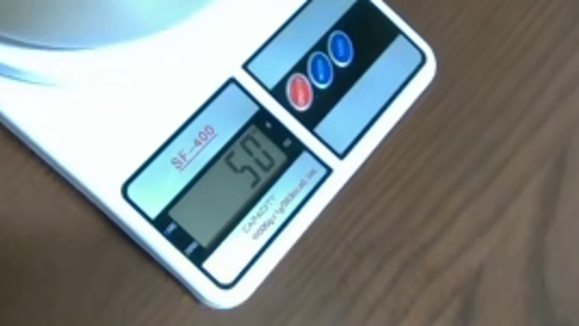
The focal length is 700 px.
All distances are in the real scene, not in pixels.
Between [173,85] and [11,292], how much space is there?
0.10 m

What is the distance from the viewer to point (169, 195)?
259mm

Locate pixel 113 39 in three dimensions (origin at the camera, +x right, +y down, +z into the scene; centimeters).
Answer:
(-5.9, -4.1, 23.1)

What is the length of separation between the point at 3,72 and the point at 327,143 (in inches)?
5.07

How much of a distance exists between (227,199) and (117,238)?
0.05 metres

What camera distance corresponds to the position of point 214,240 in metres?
0.26

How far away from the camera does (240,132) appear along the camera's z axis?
10.89 inches

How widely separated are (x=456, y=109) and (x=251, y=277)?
131mm

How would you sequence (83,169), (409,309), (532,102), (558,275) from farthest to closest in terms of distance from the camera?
(532,102) > (558,275) > (409,309) > (83,169)

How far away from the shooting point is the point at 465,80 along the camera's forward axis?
33.8 centimetres

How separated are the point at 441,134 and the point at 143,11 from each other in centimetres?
15.9

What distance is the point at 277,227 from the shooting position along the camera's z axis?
271 mm

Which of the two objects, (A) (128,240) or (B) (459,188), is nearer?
(A) (128,240)

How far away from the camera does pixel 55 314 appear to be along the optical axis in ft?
0.82

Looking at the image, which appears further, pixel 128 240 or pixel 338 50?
pixel 338 50

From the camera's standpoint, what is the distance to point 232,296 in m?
0.26

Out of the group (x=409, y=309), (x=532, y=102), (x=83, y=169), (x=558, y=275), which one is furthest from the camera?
(x=532, y=102)

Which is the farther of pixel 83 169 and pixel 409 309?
pixel 409 309

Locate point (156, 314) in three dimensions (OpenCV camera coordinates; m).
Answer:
(-0.051, 0.057, 0.259)

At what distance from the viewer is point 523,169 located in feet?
1.07

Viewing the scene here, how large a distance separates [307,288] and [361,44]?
4.21 inches

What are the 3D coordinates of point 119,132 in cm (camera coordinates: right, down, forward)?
(-6.4, -1.1, 26.1)

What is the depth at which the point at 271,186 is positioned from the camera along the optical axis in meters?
0.27
